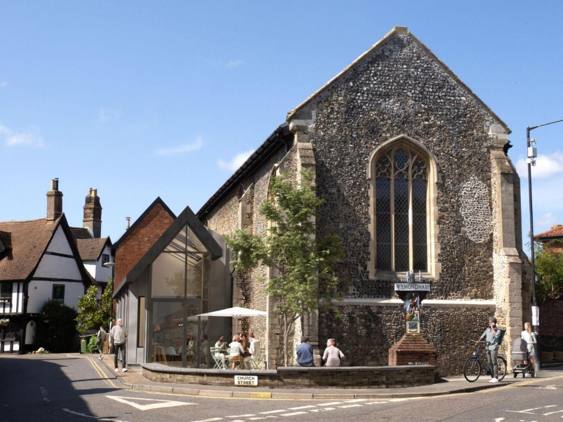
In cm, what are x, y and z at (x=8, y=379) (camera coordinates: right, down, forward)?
(-827, 512, 2112)

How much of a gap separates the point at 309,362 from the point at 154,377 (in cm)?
409

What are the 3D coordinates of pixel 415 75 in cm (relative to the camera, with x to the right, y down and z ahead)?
(437, -443, 2274)

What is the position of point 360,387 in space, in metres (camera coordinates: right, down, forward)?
(1.82, 4.09, 16.14)

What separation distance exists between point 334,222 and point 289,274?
2770 millimetres

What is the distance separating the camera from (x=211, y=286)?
973 inches

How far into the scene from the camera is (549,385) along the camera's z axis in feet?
55.7

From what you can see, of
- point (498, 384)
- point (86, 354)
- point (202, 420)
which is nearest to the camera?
point (202, 420)

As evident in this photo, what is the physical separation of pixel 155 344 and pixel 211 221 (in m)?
15.0

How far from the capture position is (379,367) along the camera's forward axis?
53.8 feet

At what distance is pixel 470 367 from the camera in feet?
61.3

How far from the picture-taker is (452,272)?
21950 millimetres

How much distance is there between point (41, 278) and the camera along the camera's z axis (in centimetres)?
4203

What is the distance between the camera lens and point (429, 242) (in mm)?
22120

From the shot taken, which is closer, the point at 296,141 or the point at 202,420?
the point at 202,420

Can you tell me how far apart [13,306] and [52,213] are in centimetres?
765

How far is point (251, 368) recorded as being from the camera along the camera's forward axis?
20982mm

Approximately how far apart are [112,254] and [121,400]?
116 ft

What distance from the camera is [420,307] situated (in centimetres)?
2084

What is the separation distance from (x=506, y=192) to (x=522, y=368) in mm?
5864

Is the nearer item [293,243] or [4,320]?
[293,243]

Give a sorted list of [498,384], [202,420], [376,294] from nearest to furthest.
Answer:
[202,420]
[498,384]
[376,294]

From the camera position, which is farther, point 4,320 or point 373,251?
point 4,320
